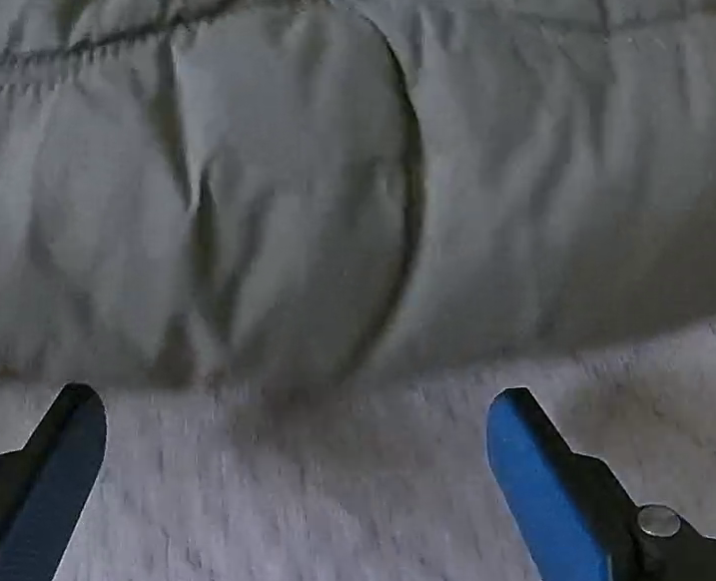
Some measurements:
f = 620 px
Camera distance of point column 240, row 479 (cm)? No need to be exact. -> 14 cm
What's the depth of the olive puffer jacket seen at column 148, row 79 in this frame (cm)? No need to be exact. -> 9 cm
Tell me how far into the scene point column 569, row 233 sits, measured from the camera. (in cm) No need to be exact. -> 11 cm
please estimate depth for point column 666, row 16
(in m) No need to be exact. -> 0.11 m
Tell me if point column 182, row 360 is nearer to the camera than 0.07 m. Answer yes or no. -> no
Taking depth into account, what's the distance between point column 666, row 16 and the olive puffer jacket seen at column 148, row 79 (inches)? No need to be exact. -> 4 in
